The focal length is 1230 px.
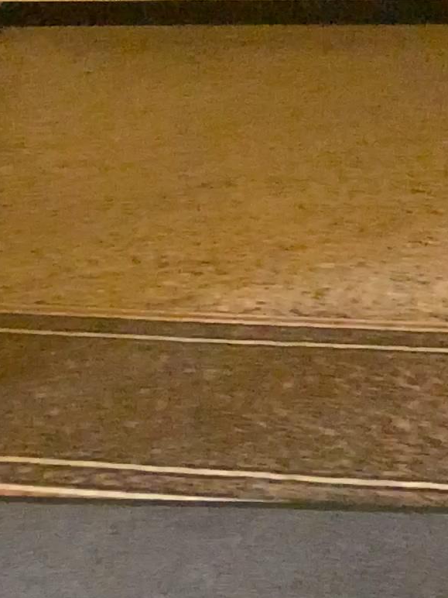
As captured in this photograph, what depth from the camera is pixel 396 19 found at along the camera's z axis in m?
4.65

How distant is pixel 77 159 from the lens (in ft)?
12.1

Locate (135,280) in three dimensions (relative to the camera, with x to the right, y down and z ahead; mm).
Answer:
(-216, -44, 3017)

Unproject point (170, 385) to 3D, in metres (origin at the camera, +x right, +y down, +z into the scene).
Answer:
(-0.11, 0.18, 2.62)

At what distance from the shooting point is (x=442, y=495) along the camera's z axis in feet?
7.48

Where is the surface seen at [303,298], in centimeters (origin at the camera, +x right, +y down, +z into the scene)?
(19, 0, 294)

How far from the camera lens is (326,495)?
228 centimetres

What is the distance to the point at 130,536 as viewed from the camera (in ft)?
7.16

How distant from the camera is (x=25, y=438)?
96.6 inches

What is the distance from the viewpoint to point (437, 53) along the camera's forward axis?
438 cm

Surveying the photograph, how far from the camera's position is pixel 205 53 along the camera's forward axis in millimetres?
4431

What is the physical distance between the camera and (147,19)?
473 centimetres
